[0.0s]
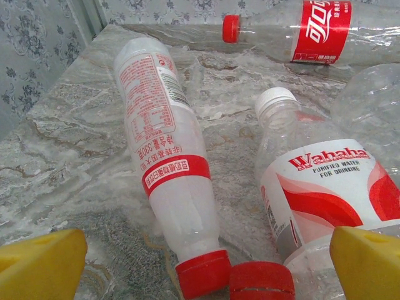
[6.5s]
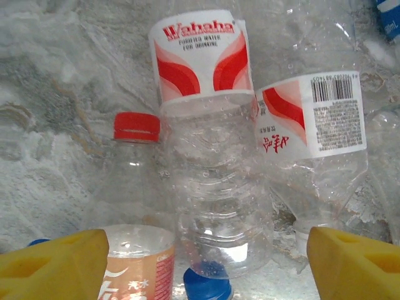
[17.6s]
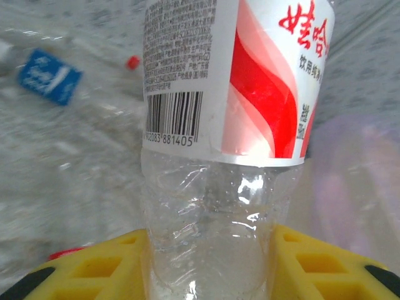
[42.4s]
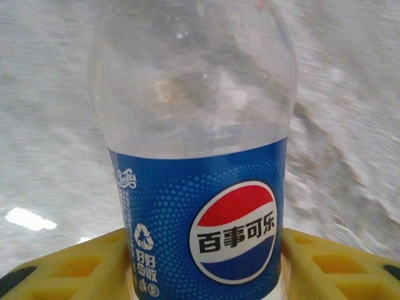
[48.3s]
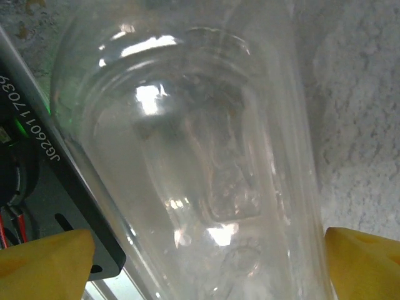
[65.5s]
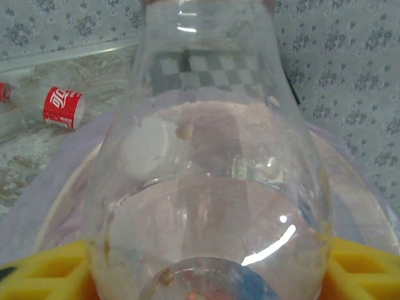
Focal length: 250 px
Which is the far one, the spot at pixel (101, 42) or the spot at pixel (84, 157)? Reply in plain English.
The spot at pixel (101, 42) is the farther one.

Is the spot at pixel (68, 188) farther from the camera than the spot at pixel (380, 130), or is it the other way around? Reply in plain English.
The farther one is the spot at pixel (380, 130).

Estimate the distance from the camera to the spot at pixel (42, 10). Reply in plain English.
Around 415 mm.

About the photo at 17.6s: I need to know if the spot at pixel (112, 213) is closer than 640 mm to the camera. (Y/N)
Y

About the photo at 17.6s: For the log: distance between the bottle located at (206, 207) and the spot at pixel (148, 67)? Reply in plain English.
That's roughly 50 mm.

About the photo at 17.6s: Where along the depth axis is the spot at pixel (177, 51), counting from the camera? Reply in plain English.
It's about 71 mm away.

